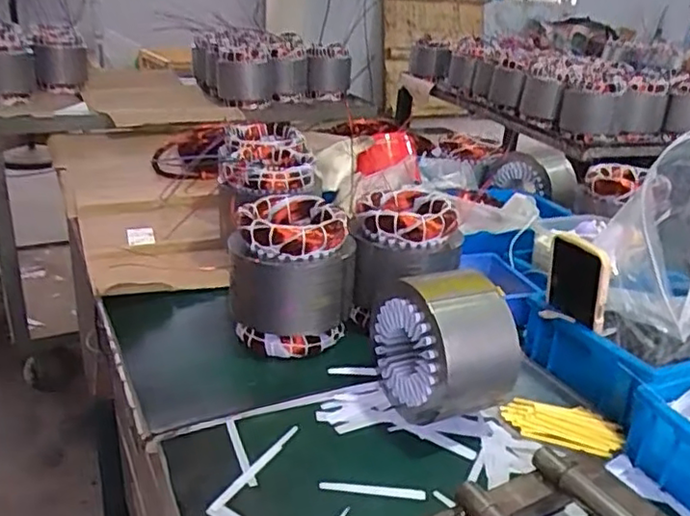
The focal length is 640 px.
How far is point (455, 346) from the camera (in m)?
0.627
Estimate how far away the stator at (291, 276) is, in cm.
78.3
